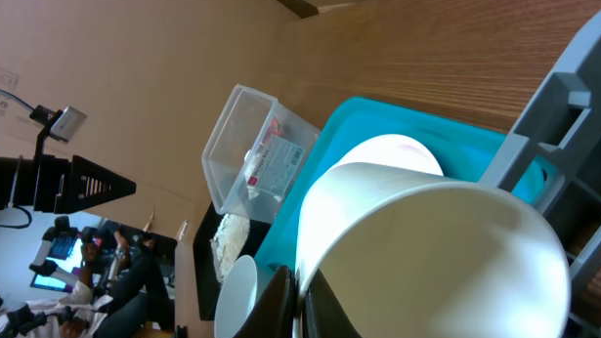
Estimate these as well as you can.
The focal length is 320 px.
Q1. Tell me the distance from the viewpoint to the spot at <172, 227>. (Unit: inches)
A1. Close to 40.8 in.

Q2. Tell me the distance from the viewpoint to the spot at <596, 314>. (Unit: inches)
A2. Close to 6.5 in.

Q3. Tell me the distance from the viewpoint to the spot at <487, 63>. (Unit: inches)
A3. Close to 11.3 in.

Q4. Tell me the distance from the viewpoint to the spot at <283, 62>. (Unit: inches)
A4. Close to 31.9 in.

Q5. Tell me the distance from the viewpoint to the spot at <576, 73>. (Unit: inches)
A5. Close to 4.9 in.

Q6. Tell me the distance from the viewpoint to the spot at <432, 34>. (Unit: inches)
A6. Close to 14.4 in.

